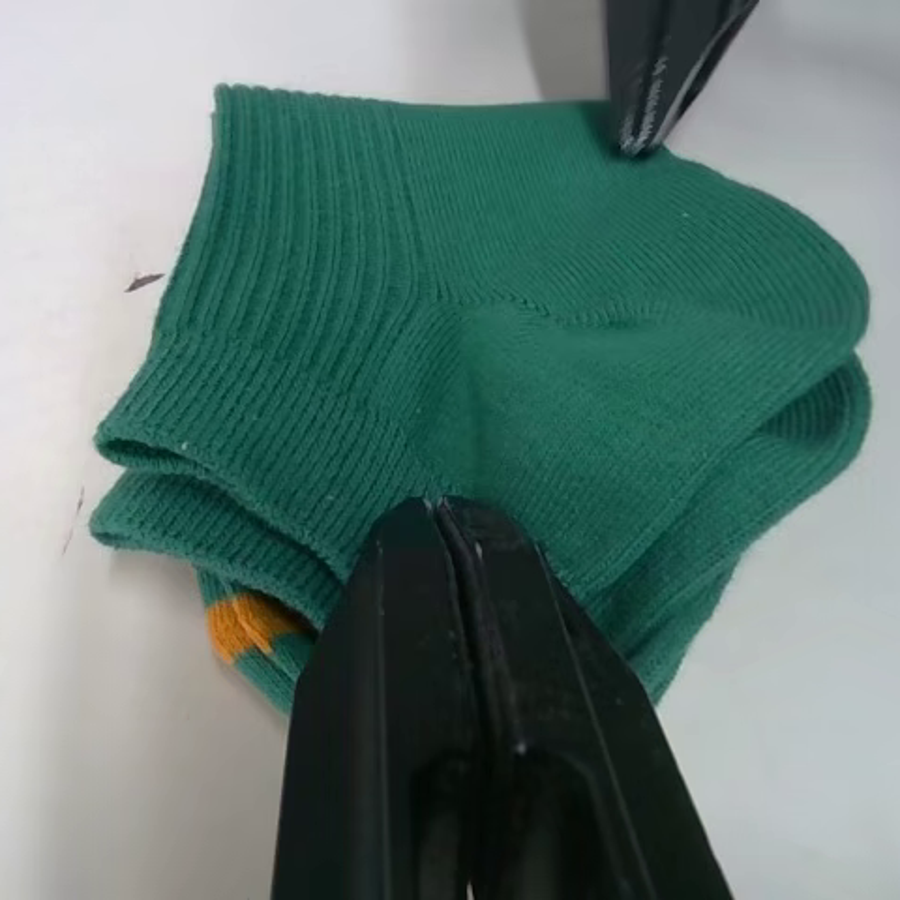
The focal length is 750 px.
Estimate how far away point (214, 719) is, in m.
0.106
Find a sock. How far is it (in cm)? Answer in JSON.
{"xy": [426, 300], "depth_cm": 11.3}
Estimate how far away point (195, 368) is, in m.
0.097
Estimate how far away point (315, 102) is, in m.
0.130
